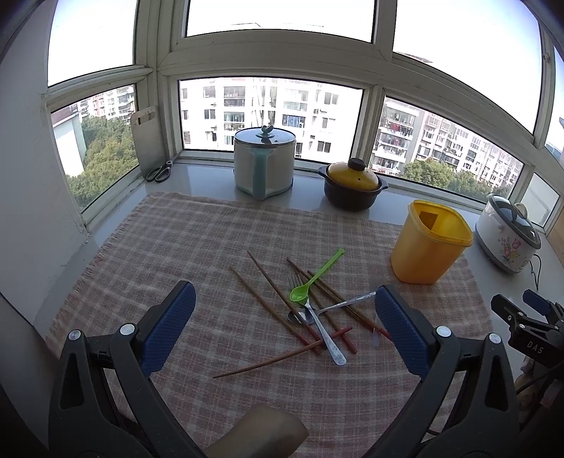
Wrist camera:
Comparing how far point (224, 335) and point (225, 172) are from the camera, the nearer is point (224, 335).
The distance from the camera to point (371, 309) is 0.340 m.
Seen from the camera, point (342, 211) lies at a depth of 0.565 m.
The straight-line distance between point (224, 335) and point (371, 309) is 0.252 m.
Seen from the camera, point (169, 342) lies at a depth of 0.077 m.
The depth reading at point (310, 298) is 0.354 m.
